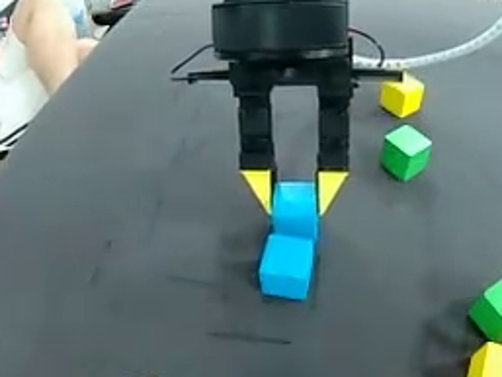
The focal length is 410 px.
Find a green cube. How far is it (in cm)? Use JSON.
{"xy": [405, 149], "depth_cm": 32.2}
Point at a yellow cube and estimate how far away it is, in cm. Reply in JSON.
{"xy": [401, 96], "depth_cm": 37.3}
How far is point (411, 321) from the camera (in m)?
0.268
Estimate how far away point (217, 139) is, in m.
0.369
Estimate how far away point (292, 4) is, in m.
0.177
